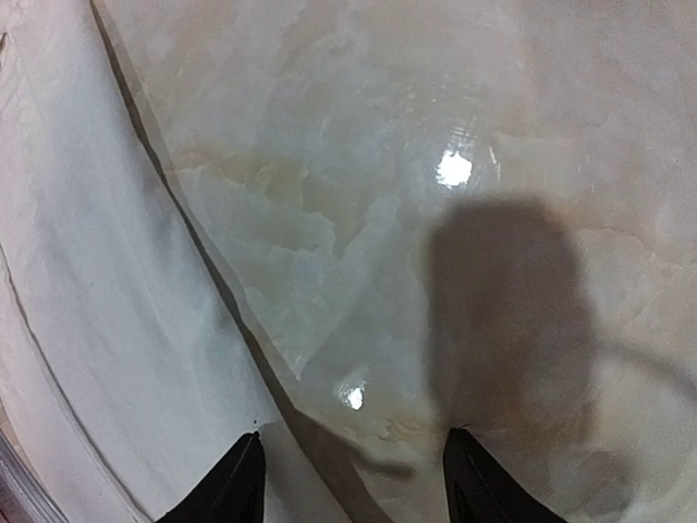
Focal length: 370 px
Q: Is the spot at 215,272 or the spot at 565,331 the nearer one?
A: The spot at 565,331
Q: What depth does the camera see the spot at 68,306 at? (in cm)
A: Around 15.1 centimetres
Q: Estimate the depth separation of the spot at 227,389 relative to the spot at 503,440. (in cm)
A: Around 2.9 centimetres
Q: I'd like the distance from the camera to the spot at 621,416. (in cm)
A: Around 7.9 centimetres
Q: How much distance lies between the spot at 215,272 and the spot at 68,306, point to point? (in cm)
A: Around 10.8 centimetres
